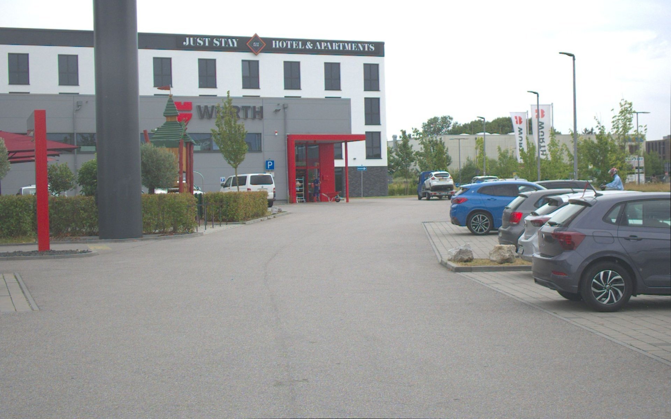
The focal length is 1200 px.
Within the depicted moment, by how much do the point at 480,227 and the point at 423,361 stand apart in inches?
932

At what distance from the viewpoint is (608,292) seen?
14.6 meters

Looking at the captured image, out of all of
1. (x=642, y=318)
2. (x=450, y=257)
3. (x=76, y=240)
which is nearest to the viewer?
(x=642, y=318)

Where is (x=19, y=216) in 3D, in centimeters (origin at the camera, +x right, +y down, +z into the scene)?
(-868, 31, 3313)

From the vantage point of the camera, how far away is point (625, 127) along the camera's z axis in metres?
59.7

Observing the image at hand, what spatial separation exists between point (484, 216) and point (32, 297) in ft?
61.4

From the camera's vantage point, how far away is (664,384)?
9449mm

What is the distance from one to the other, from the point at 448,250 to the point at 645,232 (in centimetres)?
1363

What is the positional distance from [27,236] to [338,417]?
25903 millimetres

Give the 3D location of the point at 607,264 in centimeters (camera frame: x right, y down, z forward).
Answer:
(339, 72, 1478)

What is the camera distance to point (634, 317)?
14304 millimetres

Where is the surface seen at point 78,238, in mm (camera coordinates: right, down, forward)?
(-6854, 886, 32202)

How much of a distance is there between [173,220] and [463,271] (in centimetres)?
1517

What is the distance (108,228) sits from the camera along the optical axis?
3471 centimetres

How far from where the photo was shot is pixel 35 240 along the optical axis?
31.9m

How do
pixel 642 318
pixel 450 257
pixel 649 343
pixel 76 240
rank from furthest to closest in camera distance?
pixel 76 240
pixel 450 257
pixel 642 318
pixel 649 343

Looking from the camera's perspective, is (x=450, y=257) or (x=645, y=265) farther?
(x=450, y=257)

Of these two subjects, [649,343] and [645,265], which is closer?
[649,343]

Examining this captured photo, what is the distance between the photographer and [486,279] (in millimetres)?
19894

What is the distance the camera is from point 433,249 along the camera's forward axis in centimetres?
2810

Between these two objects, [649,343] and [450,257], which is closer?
[649,343]

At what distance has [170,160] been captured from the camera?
138 feet

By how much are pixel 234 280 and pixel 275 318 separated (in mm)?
5935
